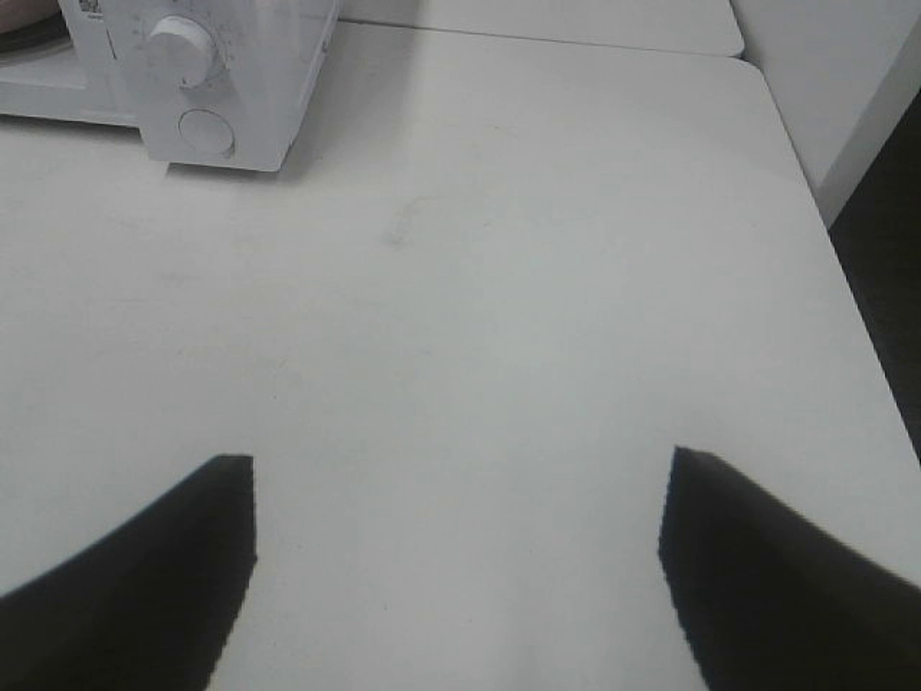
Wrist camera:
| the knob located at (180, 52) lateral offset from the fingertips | Left by 158 millimetres. |
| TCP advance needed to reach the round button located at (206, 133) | 404 millimetres. |
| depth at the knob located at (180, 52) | 428 millimetres. |
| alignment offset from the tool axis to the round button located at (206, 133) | Left by 164 millimetres and up by 14 millimetres. |
